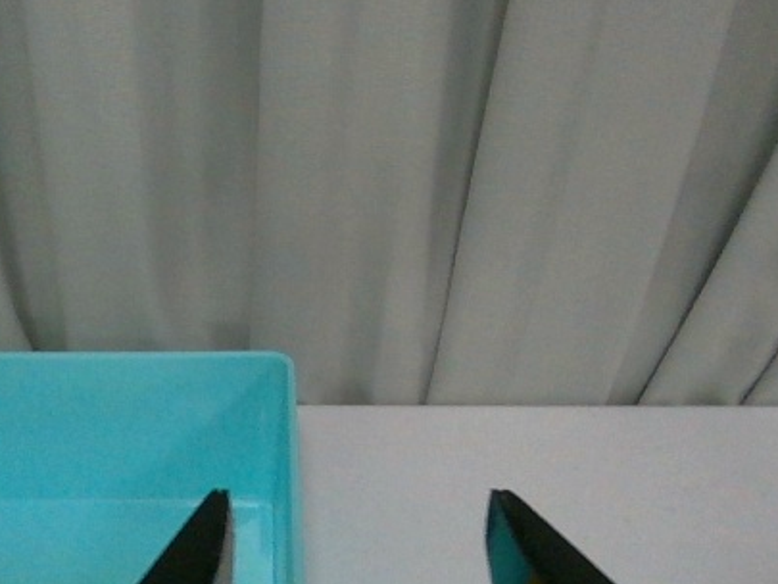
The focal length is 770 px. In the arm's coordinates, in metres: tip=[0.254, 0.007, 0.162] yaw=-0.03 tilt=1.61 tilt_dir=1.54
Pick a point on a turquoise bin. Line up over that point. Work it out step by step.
Turquoise bin: pixel (285, 438)
Spot straight below the gripper: below the picture
Offset right in the picture ≈ -0.003 m
Offset up in the picture ≈ 0.223 m
Picture right, in the arm's axes = (cos(yaw), sin(yaw)) = (cos(-0.03), sin(-0.03)) = (1.000, -0.030)
Picture up, in the arm's axes = (-sin(yaw), cos(yaw)) = (0.030, 1.000)
Move = offset right × picture right + offset up × picture up = -0.003 × (1.000, -0.030) + 0.223 × (0.030, 1.000) = (0.004, 0.223) m
Target = tip + move = (0.254, 0.007) + (0.004, 0.223) = (0.258, 0.230) m
Distance to move = √(0.004² + 0.223²) = 0.223 m
Lined up already (within 0.02 m)? 0.223 ≥ 0.02, so no
